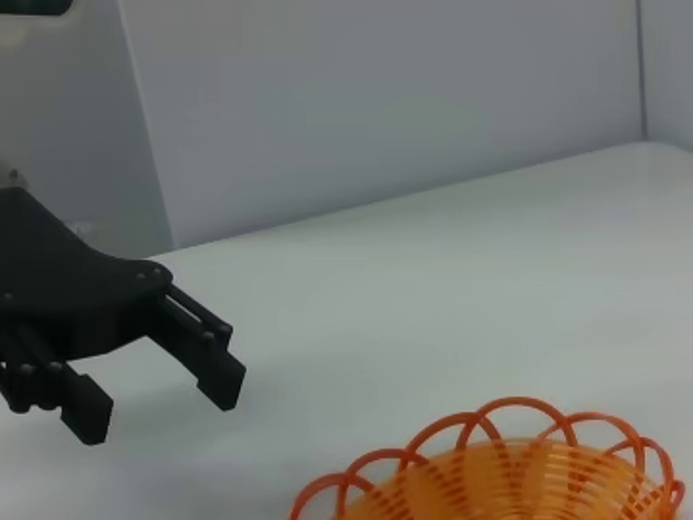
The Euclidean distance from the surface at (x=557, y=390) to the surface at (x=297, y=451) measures 13.4 cm.
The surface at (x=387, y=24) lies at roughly 89.1 cm from the camera.
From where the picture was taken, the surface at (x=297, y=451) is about 56.6 cm away.
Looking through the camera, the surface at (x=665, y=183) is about 85.7 cm away.
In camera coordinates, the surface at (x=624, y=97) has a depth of 96.0 cm.
